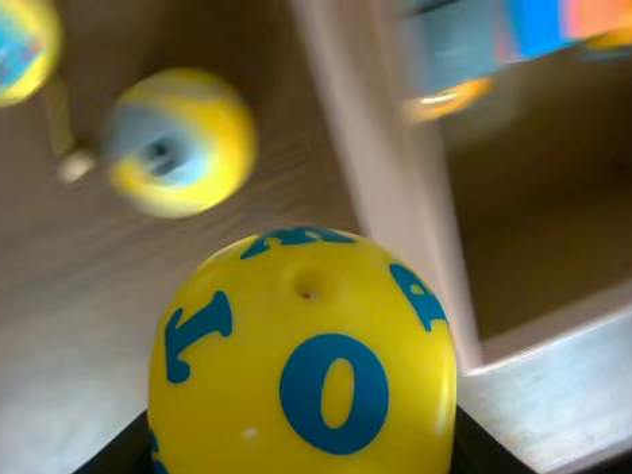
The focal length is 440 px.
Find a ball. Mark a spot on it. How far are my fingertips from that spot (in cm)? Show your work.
Where the fingertips would meet: pixel (301, 398), depth ≈ 9.5 cm
Ball: pixel (303, 372), depth ≈ 6.2 cm
Forward = object depth - fingertip depth = 6.2 - 9.5 = -3.3 cm
Right of the fingertips ≈ 0.1 cm
Down from the fingertips ≈ -1.6 cm
Total distance = sqrt(forward^2 + right^2 + down^2) = sqrt((-3.3)^2 + 0.1^2 + (-1.6)^2) = 3.7 cm
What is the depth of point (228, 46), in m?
0.204
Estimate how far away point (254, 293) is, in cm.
6.6
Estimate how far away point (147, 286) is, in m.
0.239
